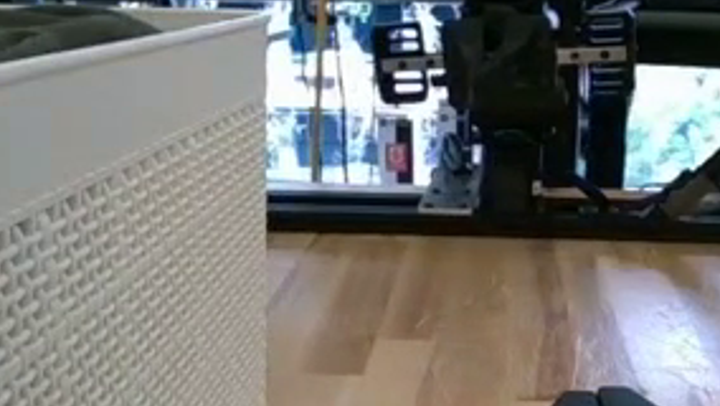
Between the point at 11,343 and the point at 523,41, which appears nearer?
the point at 11,343

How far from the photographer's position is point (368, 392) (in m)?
0.482

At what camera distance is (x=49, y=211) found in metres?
0.163

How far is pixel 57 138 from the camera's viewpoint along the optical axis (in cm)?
16.3

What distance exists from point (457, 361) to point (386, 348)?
5.0 centimetres

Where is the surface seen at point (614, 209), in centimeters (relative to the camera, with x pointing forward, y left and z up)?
(77.6, -24.9, -0.5)

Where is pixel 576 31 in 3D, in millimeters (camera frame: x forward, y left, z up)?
(698, -187, 146)

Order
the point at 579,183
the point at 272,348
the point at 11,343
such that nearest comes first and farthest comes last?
the point at 11,343 → the point at 272,348 → the point at 579,183

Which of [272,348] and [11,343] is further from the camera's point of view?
[272,348]

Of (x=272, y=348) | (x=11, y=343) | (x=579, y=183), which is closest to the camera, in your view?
(x=11, y=343)

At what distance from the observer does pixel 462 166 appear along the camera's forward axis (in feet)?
2.641

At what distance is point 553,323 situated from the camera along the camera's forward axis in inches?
22.24

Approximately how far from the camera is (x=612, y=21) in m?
0.688

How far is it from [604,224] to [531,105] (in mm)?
136

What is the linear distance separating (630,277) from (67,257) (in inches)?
21.73

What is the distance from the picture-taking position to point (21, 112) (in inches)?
6.04

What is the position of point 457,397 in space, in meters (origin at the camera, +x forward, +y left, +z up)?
(0.474, -0.058, -0.114)

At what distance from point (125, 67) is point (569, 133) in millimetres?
608

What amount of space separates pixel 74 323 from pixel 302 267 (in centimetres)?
51.9

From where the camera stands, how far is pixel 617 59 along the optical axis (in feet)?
2.292

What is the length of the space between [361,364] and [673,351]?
206 mm

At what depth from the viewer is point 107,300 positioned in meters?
0.185
